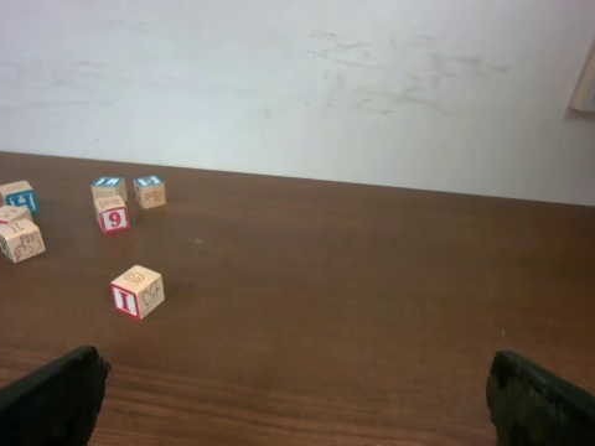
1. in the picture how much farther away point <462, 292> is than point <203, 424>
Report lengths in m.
0.143
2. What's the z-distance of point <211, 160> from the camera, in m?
0.625
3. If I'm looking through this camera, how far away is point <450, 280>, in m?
0.420
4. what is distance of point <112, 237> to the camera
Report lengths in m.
0.447
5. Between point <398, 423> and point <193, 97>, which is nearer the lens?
point <398, 423>
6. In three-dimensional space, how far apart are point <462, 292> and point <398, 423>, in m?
0.176
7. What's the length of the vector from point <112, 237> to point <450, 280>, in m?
0.371
